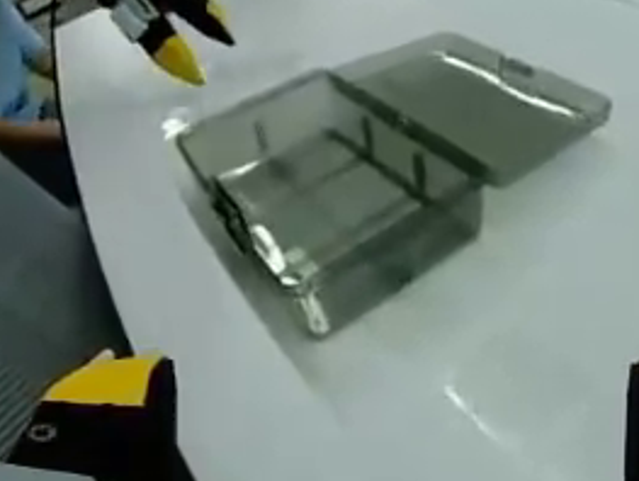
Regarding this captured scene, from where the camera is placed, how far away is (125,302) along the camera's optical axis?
0.289 m

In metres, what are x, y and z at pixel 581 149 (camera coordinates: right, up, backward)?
(0.172, 0.056, -0.303)

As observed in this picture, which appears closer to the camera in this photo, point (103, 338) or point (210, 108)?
point (103, 338)

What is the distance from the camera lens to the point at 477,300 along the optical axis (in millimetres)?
244

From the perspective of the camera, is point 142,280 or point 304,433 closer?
point 304,433

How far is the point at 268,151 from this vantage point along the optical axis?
0.357m

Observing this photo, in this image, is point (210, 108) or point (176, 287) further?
point (210, 108)

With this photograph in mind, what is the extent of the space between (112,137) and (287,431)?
0.322 m

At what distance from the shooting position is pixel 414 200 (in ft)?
0.984

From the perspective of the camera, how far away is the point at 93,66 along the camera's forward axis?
1.892ft

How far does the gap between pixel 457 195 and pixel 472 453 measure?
0.118m

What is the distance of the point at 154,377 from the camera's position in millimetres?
113

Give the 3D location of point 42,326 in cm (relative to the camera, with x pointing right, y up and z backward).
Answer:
(-15.2, -5.3, -25.2)

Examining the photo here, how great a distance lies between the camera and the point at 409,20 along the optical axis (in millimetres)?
490

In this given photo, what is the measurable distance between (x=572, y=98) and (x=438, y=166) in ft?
0.370

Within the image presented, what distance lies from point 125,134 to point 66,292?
188mm

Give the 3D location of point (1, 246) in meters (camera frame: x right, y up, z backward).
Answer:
(-0.187, -0.013, -0.262)

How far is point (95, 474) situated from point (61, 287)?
0.793ft

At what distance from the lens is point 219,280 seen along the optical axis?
288 millimetres

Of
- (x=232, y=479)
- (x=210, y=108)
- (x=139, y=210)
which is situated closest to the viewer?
(x=232, y=479)

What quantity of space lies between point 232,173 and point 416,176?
0.130m

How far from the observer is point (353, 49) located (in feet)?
1.523

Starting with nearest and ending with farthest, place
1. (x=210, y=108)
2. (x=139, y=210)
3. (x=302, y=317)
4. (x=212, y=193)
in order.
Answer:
(x=302, y=317) → (x=212, y=193) → (x=139, y=210) → (x=210, y=108)
